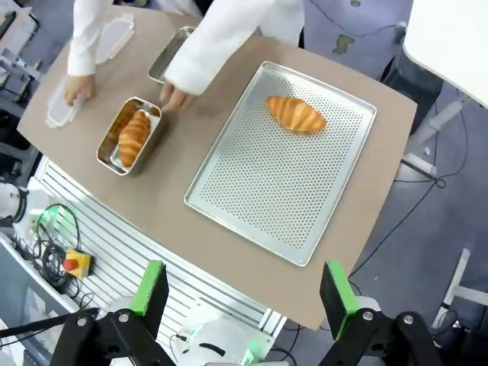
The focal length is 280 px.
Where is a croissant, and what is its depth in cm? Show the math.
Location: (297, 116)
Opposite edges: (288, 128), (301, 100)
Size in pixels = sqrt((301 - 288)^2 + (128 - 100)^2) = 31 px
Physical size ≈ 6.8 cm
Depth = focal length * physical size / size in pixels = 280 * 6.8 / 31 = 61.4 cm
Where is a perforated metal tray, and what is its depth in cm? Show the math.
Location: (270, 182)
Opposite edges: (224, 126), (342, 189)
Size in pixels = sqrt((342 - 224)^2 + (189 - 126)^2) = 134 px
Physical size ≈ 30.6 cm
Depth = focal length * physical size / size in pixels = 280 * 30.6 / 134 = 63.9 cm
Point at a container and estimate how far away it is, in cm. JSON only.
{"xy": [107, 152], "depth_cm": 65.6}
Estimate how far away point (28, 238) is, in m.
0.77
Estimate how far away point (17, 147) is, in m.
1.60
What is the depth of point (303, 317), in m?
0.55
